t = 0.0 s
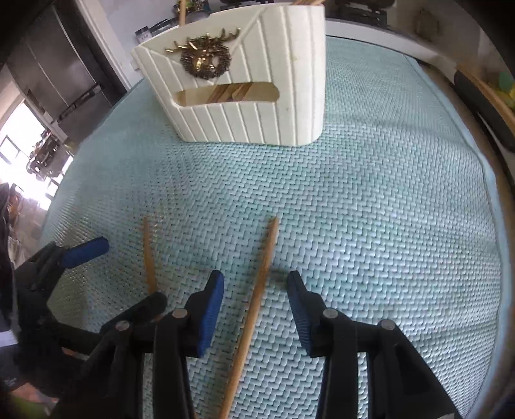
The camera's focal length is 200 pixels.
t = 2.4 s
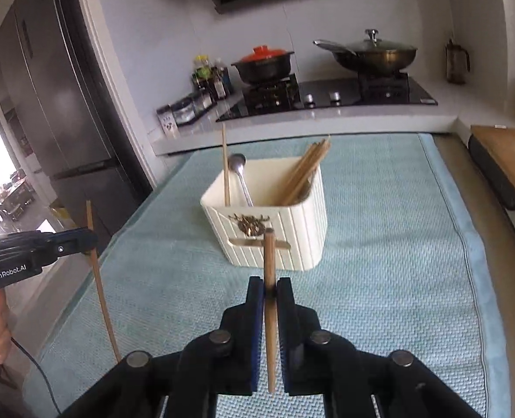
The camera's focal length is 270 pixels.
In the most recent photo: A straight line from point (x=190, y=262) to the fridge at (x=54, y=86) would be 42 inches long.
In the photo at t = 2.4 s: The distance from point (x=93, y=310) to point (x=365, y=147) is 29 inches.
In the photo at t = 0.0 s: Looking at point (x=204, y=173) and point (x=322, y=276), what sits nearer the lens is point (x=322, y=276).
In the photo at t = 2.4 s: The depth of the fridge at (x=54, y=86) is 33 inches.
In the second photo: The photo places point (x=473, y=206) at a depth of 15 inches.
